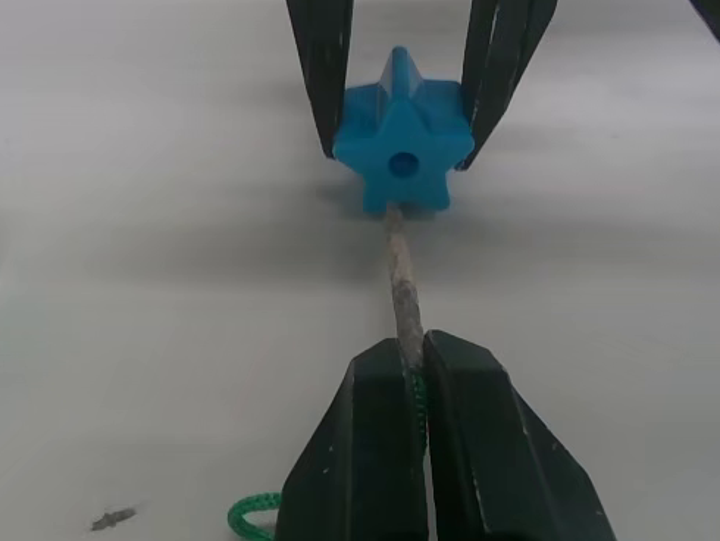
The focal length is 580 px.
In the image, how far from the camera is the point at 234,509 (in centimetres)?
10.1

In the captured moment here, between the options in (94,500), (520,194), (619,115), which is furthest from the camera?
(619,115)

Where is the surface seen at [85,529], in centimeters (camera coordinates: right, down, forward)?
(-4.8, 4.6, 9.9)

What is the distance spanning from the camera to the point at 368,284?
0.136 meters

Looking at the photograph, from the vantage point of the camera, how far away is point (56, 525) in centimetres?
10.0

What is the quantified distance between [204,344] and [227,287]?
17mm

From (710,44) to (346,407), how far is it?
0.220 m

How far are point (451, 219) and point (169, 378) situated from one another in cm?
7.9

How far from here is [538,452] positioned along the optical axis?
0.222ft

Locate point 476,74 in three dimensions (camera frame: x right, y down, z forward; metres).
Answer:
(0.027, -0.046, 0.137)

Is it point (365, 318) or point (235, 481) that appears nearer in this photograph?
point (235, 481)

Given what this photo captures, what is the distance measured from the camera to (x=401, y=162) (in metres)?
0.145

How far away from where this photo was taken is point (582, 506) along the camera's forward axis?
0.062 metres

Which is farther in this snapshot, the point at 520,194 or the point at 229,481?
the point at 520,194

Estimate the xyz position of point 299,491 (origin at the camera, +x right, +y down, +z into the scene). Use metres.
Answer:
(-0.007, 0.026, 0.066)

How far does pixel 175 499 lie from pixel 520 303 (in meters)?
0.083

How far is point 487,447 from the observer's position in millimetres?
67

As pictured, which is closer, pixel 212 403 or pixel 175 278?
pixel 212 403

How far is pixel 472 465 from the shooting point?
64mm

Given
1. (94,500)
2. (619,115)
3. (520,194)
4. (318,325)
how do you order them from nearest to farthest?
1. (94,500)
2. (318,325)
3. (520,194)
4. (619,115)

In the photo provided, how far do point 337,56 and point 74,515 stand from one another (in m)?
0.109

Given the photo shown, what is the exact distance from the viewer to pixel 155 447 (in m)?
0.110
